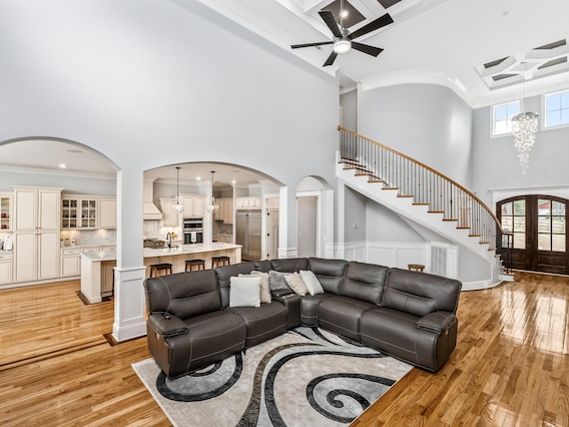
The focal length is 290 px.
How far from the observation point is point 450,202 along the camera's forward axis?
6706 mm

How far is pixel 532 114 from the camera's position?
22.1ft

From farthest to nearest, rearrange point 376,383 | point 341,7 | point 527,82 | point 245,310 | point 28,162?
point 527,82 > point 28,162 > point 341,7 > point 245,310 > point 376,383

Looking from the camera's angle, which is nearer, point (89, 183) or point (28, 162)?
point (28, 162)

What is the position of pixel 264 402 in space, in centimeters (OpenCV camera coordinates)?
(-17, 169, 260)

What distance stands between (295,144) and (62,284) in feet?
21.5

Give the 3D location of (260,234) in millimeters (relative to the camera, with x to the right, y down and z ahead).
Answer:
(-798, 698, 9862)

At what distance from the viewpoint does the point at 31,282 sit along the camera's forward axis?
6993 millimetres

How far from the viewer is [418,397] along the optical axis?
2.72 m

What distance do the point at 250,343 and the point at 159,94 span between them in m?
3.61

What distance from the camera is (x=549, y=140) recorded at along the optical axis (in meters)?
7.97

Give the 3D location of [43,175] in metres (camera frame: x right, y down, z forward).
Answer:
(-6.20, -0.97, 7.52)

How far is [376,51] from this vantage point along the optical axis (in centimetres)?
423

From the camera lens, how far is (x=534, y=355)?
3.53 meters

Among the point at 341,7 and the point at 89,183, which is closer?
the point at 341,7

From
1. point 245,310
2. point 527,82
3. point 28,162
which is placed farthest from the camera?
point 527,82

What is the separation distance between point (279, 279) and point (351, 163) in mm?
3800

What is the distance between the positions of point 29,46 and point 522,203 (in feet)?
36.6

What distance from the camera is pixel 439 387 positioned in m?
2.88

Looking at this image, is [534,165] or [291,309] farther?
[534,165]

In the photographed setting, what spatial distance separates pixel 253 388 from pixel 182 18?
4.97 metres

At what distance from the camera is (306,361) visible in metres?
3.32

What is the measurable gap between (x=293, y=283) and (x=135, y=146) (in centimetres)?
297
